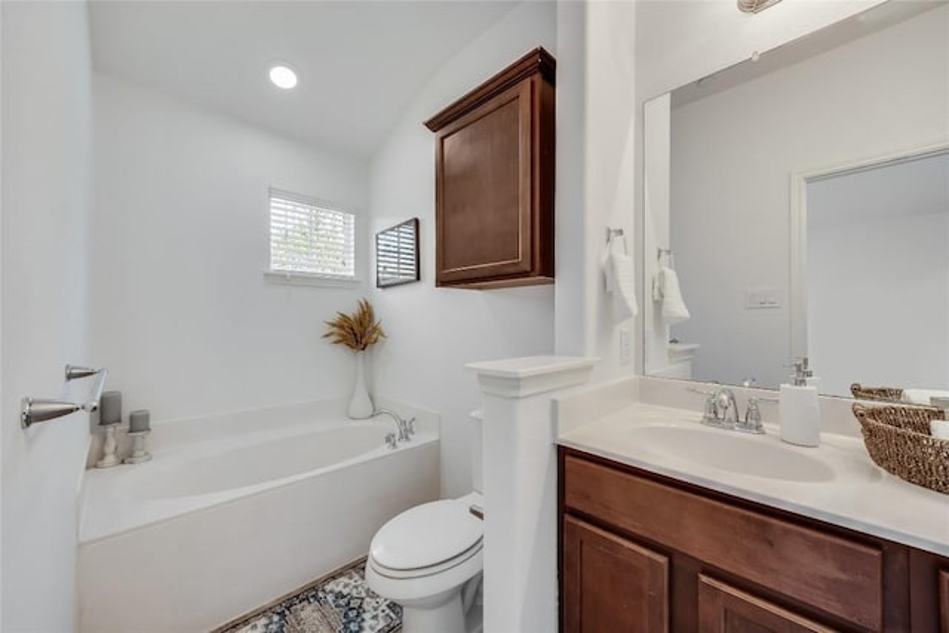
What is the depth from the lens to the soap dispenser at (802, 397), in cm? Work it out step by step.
Opposite edges: (801, 358), (801, 446)
Actual size across the view ≈ 23.4 cm
Size in the image = 446 − 358 = 88 px
Focal length ≈ 370 px
Distance from the camera = focal length × actual size ÷ size in the image = 370 × 23.4 ÷ 88 = 98.4 cm
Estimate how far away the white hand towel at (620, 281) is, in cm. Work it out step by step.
Opposite edges: (612, 229), (625, 319)
Actual size across the view ≈ 30.5 cm
Size in the image = √((625 − 612)² + (319 − 229)²) = 91 px
Distance from the camera = focal length × actual size ÷ size in the image = 370 × 30.5 ÷ 91 = 124.0 cm
